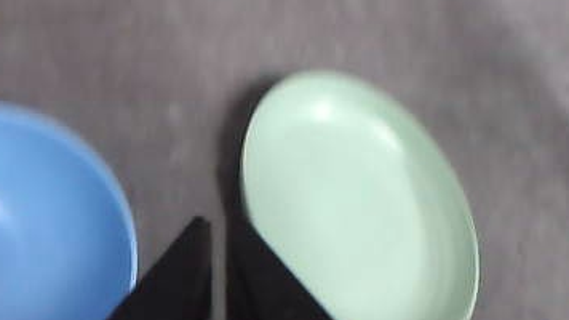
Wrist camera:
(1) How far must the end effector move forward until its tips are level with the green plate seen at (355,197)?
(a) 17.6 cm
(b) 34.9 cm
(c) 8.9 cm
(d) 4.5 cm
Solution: b
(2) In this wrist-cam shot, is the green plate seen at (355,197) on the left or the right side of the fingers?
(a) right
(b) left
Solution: a
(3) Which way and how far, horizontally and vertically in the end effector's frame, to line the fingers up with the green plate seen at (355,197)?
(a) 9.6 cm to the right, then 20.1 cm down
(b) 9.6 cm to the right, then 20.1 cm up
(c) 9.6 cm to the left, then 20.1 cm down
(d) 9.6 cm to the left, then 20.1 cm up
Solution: a
